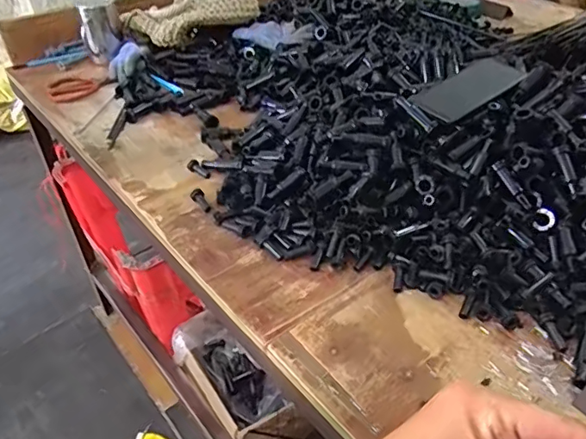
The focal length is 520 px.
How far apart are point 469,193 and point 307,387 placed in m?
0.30

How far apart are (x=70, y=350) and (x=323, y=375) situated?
110.4 centimetres

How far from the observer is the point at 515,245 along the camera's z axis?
22.40 inches

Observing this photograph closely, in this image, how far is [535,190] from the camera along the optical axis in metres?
0.61

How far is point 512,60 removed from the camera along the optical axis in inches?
29.37

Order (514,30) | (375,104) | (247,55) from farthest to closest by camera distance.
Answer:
(514,30) → (247,55) → (375,104)

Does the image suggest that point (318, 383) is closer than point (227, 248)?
Yes

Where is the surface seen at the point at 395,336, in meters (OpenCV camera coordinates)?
(0.103, 0.118, 0.521)

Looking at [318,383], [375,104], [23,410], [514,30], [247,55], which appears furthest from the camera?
[23,410]

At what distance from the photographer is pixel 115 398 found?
4.232 ft

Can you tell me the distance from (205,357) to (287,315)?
0.65 metres

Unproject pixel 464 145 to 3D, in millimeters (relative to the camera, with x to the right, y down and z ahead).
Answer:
(214, -92, 645)

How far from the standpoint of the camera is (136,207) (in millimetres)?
696

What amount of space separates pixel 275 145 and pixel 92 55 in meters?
0.54

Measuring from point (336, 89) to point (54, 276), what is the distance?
115.4 centimetres

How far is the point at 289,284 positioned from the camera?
0.58 m

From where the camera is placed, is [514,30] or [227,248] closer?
[227,248]

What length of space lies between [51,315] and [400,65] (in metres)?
1.19

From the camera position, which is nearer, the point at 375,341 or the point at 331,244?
the point at 375,341

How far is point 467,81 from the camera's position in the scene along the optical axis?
700 mm

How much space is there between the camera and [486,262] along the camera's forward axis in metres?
0.57

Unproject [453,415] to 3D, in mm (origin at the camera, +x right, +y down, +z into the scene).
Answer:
(71, 87, 229)

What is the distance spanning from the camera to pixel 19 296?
153.4cm
